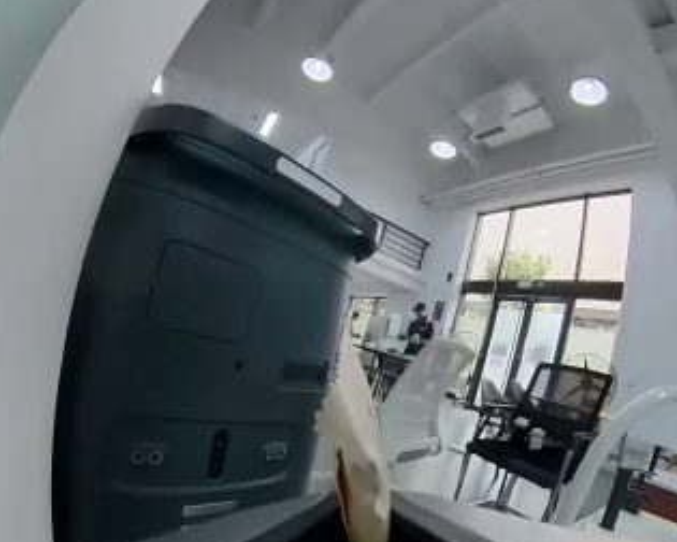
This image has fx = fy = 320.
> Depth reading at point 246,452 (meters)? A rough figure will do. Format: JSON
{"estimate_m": 0.5}
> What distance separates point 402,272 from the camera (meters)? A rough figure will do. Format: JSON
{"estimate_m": 6.8}
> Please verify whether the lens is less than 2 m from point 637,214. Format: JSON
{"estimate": false}
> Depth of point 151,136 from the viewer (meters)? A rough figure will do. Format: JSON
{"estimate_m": 0.4}
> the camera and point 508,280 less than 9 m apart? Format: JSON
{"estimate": true}
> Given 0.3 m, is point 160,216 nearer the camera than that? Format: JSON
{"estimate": false}
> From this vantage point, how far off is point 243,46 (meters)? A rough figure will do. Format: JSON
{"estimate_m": 4.9}
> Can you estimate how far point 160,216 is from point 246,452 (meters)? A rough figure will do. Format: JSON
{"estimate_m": 0.4}
